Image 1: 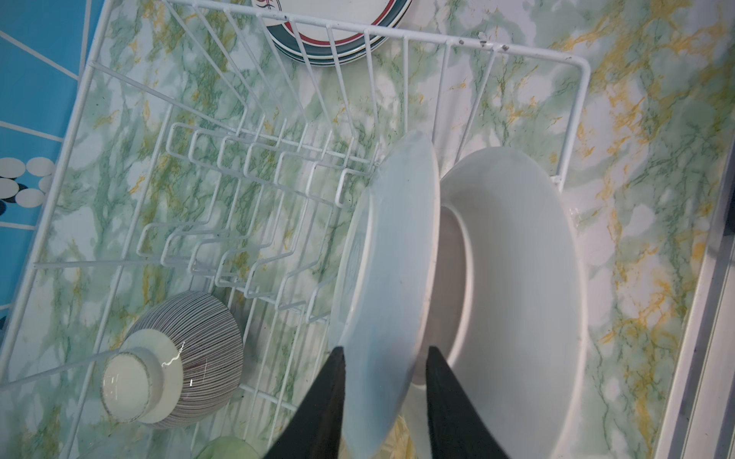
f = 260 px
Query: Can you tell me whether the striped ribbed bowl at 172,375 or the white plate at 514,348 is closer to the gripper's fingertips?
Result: the white plate
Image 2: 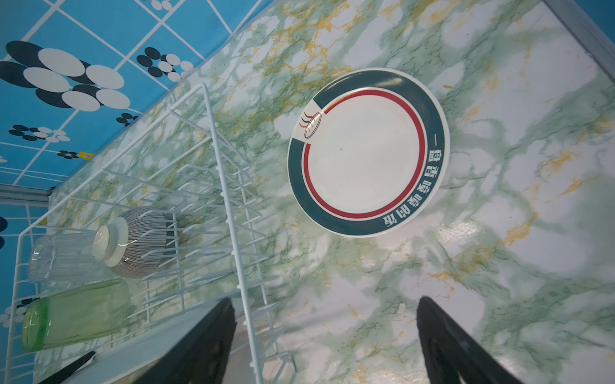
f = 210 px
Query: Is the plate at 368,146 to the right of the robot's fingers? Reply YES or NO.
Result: YES
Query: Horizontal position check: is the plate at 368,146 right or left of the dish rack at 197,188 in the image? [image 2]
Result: right
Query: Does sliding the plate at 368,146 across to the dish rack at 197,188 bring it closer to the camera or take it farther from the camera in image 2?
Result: farther
